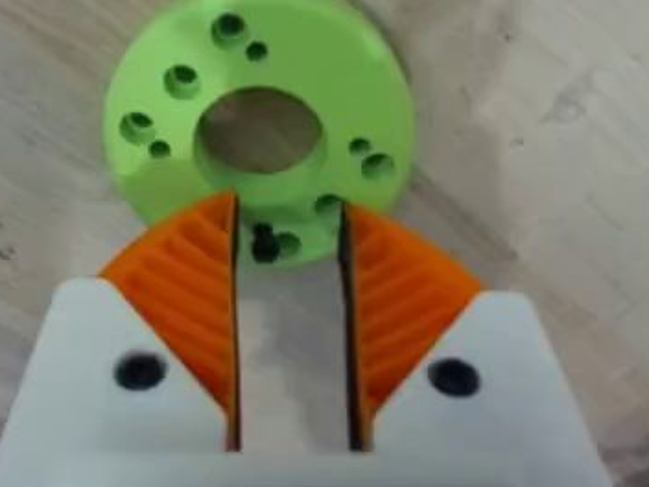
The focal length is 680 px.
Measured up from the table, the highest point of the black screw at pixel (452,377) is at 12 centimetres.
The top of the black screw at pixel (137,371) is 12 centimetres above the table.
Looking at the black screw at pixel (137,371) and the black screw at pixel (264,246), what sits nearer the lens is the black screw at pixel (137,371).
